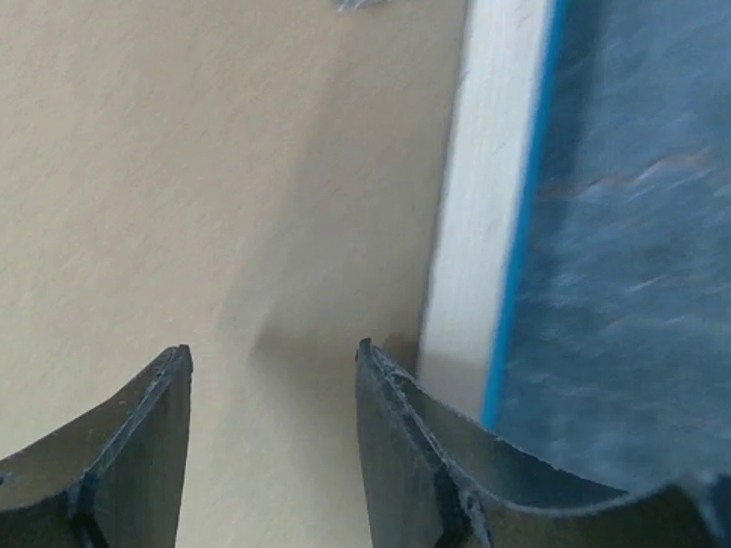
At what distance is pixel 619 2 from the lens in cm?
14.7

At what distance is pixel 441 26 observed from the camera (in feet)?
0.51

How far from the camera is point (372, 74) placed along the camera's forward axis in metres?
0.16

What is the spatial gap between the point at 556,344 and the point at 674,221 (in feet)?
0.12

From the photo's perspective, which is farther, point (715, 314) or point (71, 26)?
point (71, 26)

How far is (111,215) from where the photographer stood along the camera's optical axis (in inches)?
7.14

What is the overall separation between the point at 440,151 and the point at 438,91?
1.4 cm

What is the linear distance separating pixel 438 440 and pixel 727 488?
57mm

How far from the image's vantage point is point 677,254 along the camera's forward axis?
0.14 m

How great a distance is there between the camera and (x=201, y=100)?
17.1 centimetres

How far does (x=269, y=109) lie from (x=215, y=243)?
0.125ft

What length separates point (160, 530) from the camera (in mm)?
100

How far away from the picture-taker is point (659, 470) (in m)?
0.15

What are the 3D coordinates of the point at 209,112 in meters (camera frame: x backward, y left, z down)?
(-0.171, 0.042, -0.043)

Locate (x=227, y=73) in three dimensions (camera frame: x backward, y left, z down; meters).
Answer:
(-0.169, 0.037, -0.053)

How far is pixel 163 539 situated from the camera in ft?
0.34

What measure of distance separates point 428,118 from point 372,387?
0.07m

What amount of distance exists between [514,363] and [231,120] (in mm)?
93

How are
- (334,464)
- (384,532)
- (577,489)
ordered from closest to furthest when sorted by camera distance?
(577,489)
(384,532)
(334,464)

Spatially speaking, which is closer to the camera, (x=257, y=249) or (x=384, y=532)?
(x=384, y=532)

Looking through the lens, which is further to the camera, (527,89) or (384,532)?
(527,89)

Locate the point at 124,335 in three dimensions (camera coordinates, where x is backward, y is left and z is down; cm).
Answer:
(-18.2, 7.0, 1.8)

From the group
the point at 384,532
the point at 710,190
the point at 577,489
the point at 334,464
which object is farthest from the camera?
the point at 334,464
